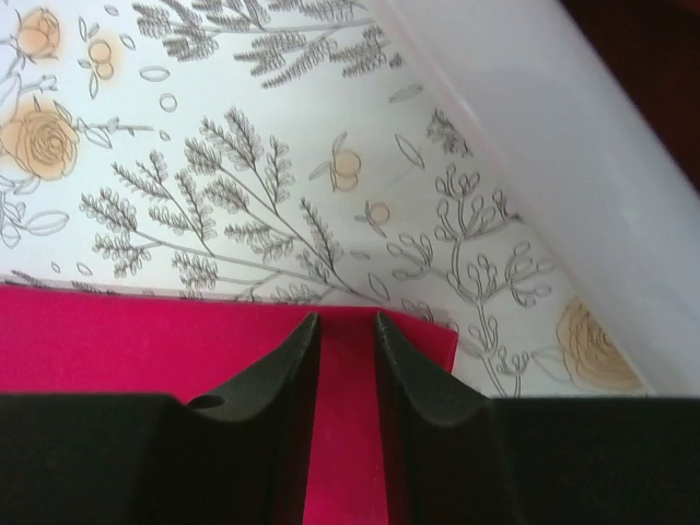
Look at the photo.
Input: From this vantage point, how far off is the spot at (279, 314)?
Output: The z-distance from the camera to the spot at (279, 314) is 15.9 centimeters.
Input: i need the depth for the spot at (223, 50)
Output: The spot at (223, 50) has a depth from the camera of 14.8 centimeters.
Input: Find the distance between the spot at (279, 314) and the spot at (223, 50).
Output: Straight-line distance, the spot at (279, 314) to the spot at (223, 50): 9.5 centimeters.
